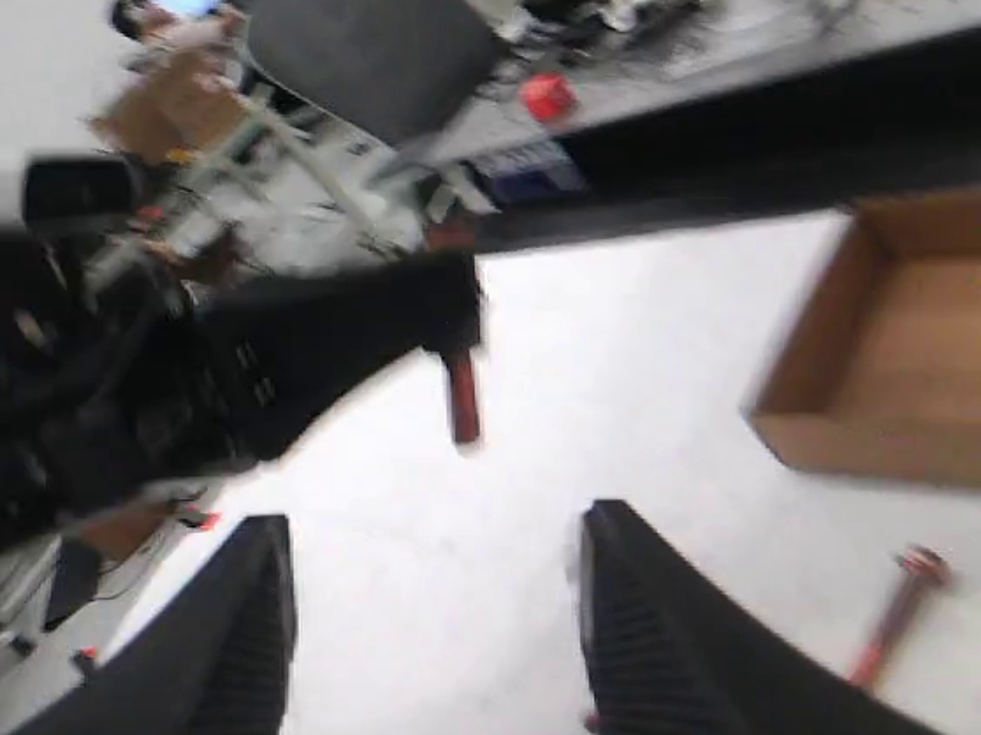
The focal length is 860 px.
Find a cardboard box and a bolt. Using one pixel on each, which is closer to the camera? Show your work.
Cardboard box: pixel (872, 385), depth ≈ 40.9 cm
Bolt: pixel (923, 568), depth ≈ 34.6 cm
Comparison: 34.6 < 40.9
Answer: bolt
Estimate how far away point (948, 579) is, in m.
0.338
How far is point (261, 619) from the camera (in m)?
0.103
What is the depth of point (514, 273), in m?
0.654
